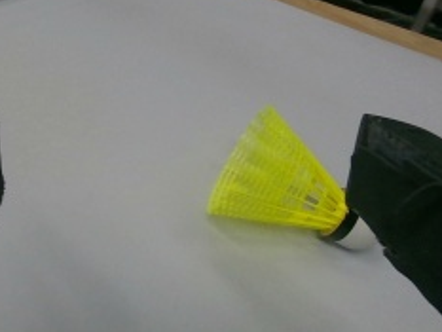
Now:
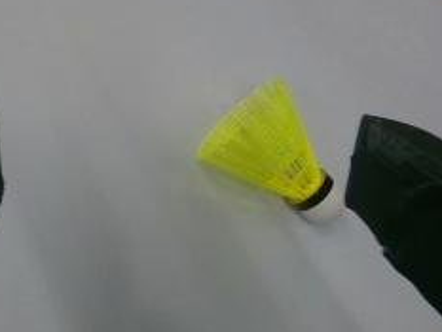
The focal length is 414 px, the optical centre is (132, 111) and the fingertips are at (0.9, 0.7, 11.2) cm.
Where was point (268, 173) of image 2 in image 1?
[287, 210]
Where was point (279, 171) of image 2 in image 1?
[298, 206]
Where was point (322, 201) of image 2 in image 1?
[353, 227]
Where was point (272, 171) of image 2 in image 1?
[290, 208]
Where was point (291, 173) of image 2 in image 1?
[311, 205]
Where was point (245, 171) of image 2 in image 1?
[261, 214]
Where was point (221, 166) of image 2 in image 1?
[235, 218]
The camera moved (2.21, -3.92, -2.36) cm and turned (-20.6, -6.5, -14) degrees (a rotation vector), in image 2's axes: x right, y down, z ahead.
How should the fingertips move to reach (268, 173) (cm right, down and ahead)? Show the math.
Match in image 1: (287, 210)
Lens distortion: small
Without the rotation = (287, 210) rotated by (20.6, 6.5, 14) degrees = (325, 102)
Shift in y = 102 - 173 = -71 px
Pixels from centre = 102 - 111 = -9 px
Depth = (focal length * move down - pixels from centre * move ahead) / shift = (414 * (-3.92) - (-9) * (-2.36)) / (-71) = (-1622.88 - 21.24) / (-71) = -1644.12 / (-71) = 23.2 cm
Right of the camera = (x - centre x) * depth / focal length = (268 - 132) * 23.2 / 414 = 7.6 cm
Down from the camera = (y - centre y) * depth / focal length = (173 - 111) * 23.2 / 414 = 3.5 cm
Offset = (right, down, depth) - fingertips = (7.6, 3.5, 23.2) - (0.9, 0.7, 11.2) = (6.7, 2.8, 12.0) cm
Would closing now pinch that exact spot? no
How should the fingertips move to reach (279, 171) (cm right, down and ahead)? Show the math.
Match in image 1: (298, 206)
Lens distortion: small
Without the rotation = (298, 206) rotated by (20.6, 6.5, 14) degrees = (338, 101)
Shift in y = 101 - 171 = -70 px
Pixels from centre = 101 - 111 = -10 px
Depth = (focal length * move down - pixels from centre * move ahead) / shift = (414 * (-3.92) - (-10) * (-2.36)) / (-70) = (-1622.88 - 23.6) / (-70) = -1646.48 / (-70) = 23.5 cm
Right of the camera = (x - centre x) * depth / focal length = (279 - 132) * 23.5 / 414 = 8.3 cm
Down from the camera = (y - centre y) * depth / focal length = (171 - 111) * 23.5 / 414 = 3.4 cm
Offset = (right, down, depth) - fingertips = (8.3, 3.4, 23.5) - (0.9, 0.7, 11.2) = (7.4, 2.7, 12.3) cm
Would closing now pinch that exact spot? no
